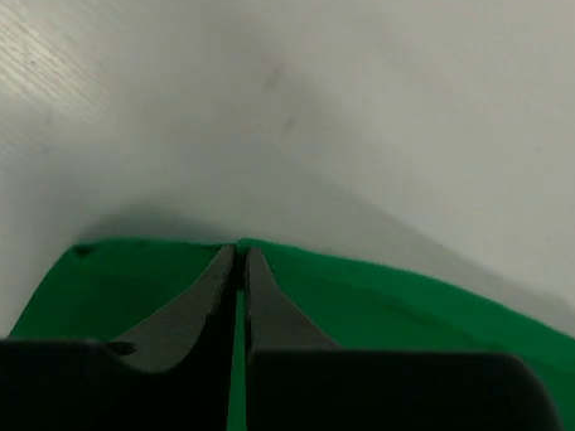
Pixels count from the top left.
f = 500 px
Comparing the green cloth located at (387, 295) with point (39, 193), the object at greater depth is the green cloth located at (387, 295).
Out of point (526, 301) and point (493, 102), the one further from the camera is point (526, 301).
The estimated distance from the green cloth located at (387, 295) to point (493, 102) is 159 millimeters.
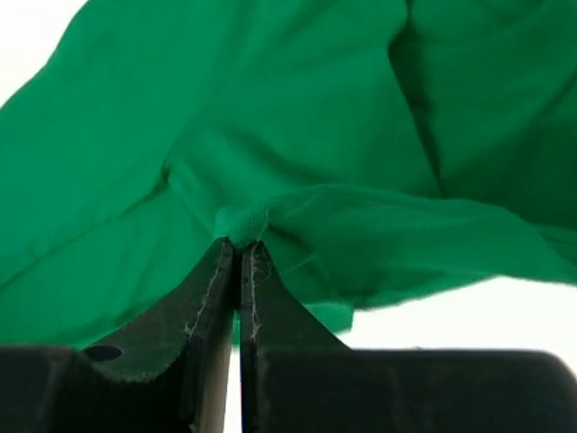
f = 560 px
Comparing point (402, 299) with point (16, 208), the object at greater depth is point (16, 208).
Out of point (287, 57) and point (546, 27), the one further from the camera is point (287, 57).
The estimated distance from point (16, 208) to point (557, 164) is 411 millimeters.
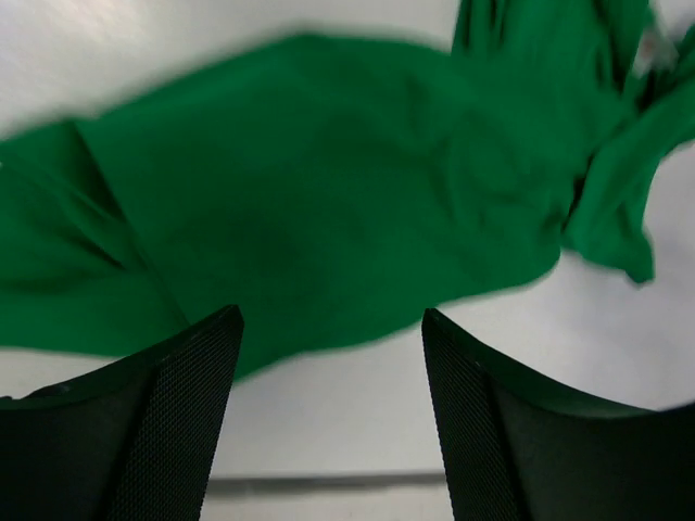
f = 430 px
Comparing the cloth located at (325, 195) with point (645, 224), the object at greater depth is point (645, 224).
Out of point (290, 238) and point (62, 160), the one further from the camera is point (290, 238).
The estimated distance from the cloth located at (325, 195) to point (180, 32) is 102 millimeters.
